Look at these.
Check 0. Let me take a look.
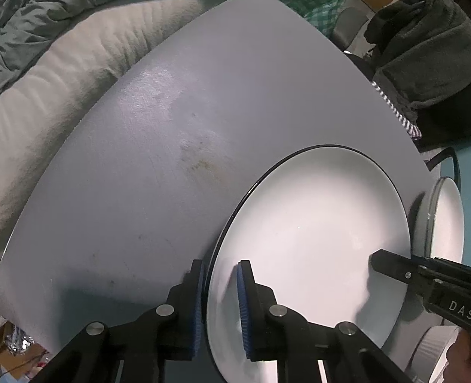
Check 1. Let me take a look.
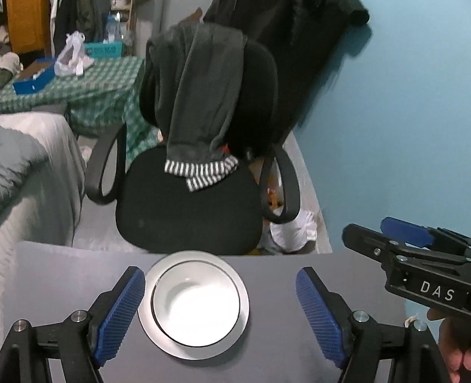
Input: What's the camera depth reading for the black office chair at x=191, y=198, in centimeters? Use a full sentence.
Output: The photo places the black office chair at x=191, y=198 at a depth of 72.4cm.
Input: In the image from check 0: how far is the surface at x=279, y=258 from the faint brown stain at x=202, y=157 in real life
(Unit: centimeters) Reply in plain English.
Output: Straight-line distance, the faint brown stain at x=202, y=157 to the surface at x=279, y=258: 8.0cm.
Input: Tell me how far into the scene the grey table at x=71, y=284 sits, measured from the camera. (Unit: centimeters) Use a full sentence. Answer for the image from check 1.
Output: Seen from the camera, the grey table at x=71, y=284 lies at a depth of 29.7cm.
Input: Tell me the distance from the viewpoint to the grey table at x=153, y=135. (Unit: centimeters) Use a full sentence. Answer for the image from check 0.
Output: The grey table at x=153, y=135 lies at roughly 13.4cm from the camera.
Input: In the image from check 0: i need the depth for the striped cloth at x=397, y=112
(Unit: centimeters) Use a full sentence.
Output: Seen from the camera, the striped cloth at x=397, y=112 lies at a depth of 55.8cm.
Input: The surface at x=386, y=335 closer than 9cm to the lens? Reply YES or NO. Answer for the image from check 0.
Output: NO
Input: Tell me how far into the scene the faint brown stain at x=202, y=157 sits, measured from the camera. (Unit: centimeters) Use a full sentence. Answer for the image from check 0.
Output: From where the picture was taken, the faint brown stain at x=202, y=157 is about 14.3cm away.
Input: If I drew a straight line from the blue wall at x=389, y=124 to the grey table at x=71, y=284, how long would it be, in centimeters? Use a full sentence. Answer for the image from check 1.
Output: Taking depth into account, the blue wall at x=389, y=124 and the grey table at x=71, y=284 are 90.9cm apart.
